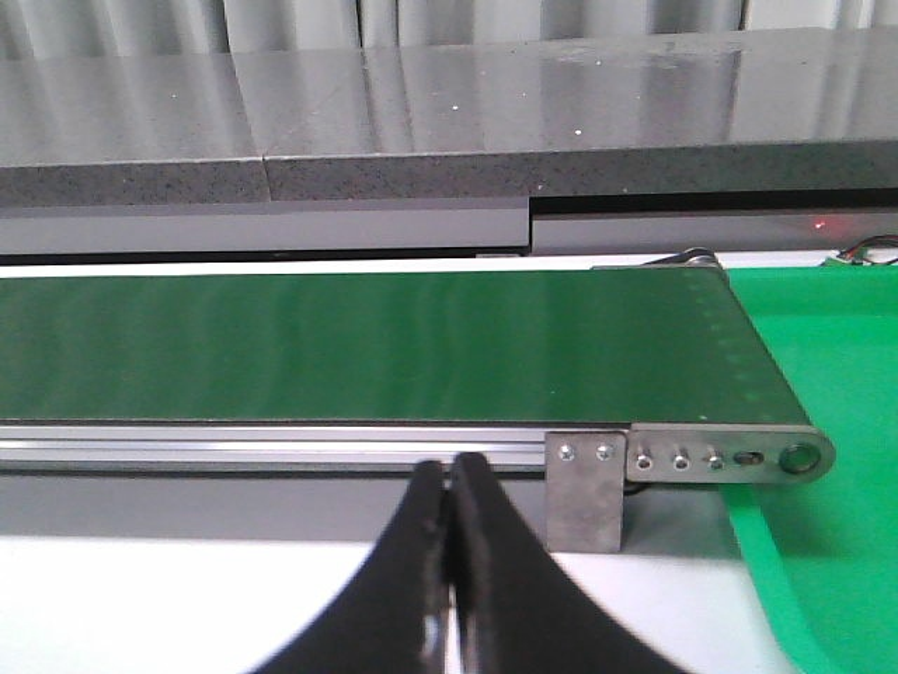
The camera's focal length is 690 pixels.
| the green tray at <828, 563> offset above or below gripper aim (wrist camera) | 13 cm down |
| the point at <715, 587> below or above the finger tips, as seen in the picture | Below |
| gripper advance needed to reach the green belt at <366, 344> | 23 cm |
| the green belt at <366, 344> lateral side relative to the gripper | Left |
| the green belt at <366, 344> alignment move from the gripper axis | 4 cm left / 7 cm down |
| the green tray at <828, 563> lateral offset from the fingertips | 16 cm right |
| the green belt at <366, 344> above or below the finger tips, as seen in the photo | Above |
